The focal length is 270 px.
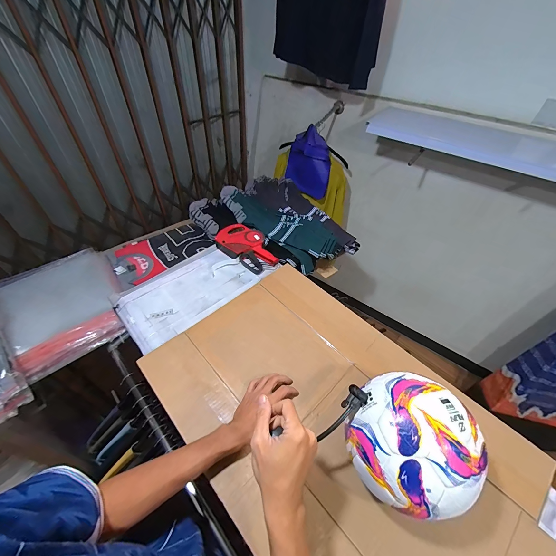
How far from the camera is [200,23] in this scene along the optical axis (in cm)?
163.2

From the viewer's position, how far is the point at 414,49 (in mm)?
1313

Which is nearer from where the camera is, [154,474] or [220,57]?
[154,474]

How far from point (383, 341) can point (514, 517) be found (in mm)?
366

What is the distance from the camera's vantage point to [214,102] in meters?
1.93

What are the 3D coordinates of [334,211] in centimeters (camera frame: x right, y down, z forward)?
(33.1, -39.3, 159.7)

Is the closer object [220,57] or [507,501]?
[507,501]

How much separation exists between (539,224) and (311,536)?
159.1 cm

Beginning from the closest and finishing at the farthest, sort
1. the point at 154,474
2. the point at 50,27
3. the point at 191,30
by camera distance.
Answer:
1. the point at 154,474
2. the point at 50,27
3. the point at 191,30

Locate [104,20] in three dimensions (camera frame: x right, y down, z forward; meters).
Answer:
(-0.887, -1.316, 1.386)

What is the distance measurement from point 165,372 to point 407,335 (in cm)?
180.5

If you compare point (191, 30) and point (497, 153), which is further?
point (191, 30)

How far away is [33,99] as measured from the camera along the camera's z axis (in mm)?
1523

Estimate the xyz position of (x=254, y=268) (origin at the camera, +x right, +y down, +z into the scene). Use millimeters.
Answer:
(-75, -32, 883)

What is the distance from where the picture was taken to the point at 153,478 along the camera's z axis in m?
0.43

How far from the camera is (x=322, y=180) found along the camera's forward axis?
1534 millimetres

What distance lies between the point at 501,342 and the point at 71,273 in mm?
2165

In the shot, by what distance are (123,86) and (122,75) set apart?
5.6 cm

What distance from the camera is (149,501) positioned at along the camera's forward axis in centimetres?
42.4

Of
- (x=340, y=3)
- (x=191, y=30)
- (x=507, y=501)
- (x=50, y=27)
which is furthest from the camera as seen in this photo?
(x=191, y=30)

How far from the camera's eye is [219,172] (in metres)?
2.29

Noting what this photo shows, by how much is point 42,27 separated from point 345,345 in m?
1.94

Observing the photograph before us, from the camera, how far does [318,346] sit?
69.8cm
